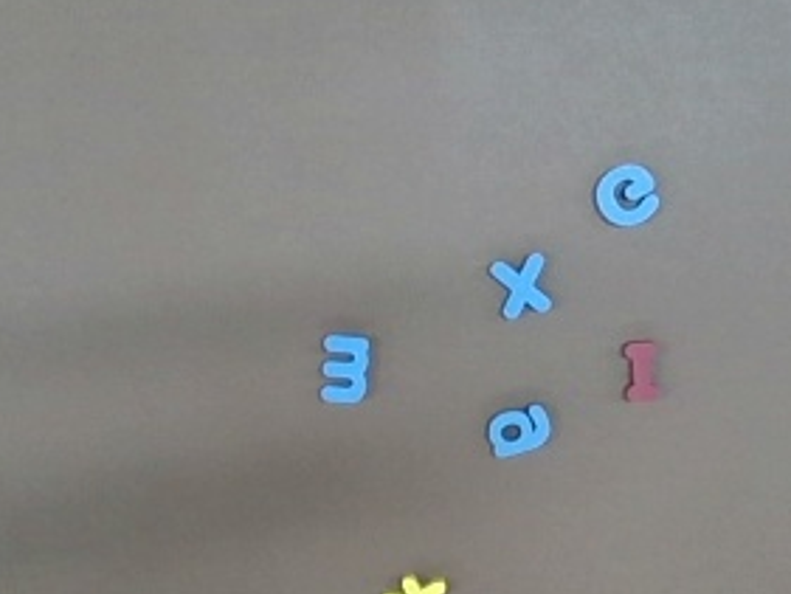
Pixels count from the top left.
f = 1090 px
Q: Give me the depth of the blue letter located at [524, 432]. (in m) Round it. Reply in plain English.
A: The distance between the lens and the blue letter located at [524, 432] is 0.59 m.
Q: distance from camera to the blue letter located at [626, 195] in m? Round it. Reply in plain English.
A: From the lens, the blue letter located at [626, 195] is about 0.57 m away.
